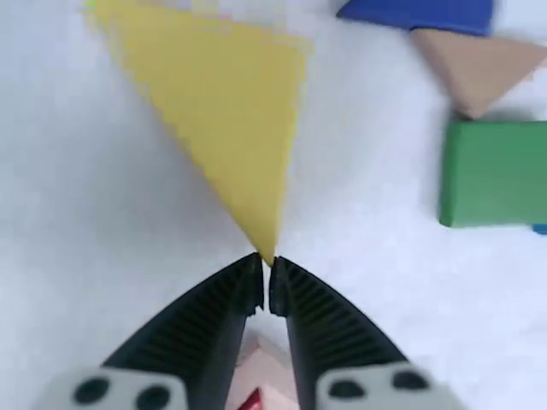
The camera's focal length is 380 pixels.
The flat yellow triangle at (x=224, y=102) appears at a camera distance of thirteen centimetres.
The actual distance between the tan triangle at (x=485, y=63) and the point at (x=227, y=382) is close to fourteen centimetres.
The green square at (x=493, y=173) and the flat yellow triangle at (x=224, y=102) are ten centimetres apart.
The camera sees the tan triangle at (x=485, y=63) at a depth of fourteen centimetres.
